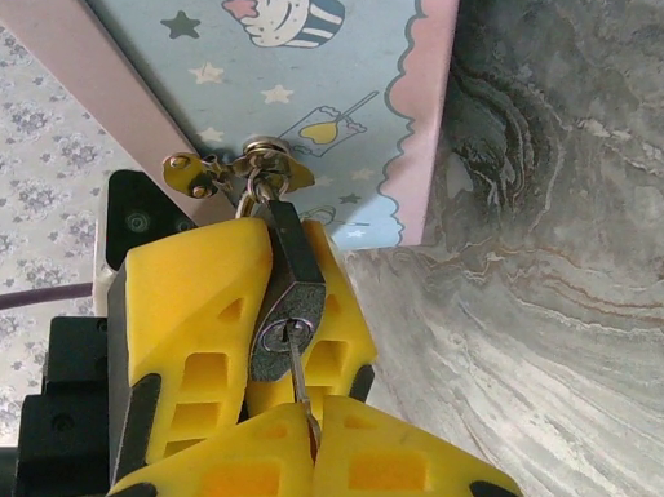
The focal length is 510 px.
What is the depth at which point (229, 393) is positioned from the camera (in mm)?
106

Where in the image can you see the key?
(300, 385)

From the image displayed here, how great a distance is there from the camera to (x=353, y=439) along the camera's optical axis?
76 millimetres

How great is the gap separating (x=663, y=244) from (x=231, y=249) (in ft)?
0.304

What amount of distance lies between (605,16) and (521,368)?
111 mm

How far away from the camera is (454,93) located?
0.194 metres

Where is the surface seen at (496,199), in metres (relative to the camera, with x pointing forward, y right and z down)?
(0.175, 0.056, -0.017)

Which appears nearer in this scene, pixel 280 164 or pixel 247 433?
pixel 247 433

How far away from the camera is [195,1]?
80 millimetres

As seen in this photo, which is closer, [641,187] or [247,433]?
[247,433]

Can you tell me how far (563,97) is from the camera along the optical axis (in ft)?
0.444

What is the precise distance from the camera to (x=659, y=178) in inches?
4.35

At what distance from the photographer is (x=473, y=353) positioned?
21.0 cm

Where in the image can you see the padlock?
(290,301)

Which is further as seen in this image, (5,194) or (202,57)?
(5,194)

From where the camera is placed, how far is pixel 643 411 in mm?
125

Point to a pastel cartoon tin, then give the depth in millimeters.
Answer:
(318, 69), 98 millimeters

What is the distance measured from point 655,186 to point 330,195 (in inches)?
3.10

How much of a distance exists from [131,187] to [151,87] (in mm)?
91

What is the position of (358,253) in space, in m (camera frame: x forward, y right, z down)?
(0.368, 0.019, 0.004)
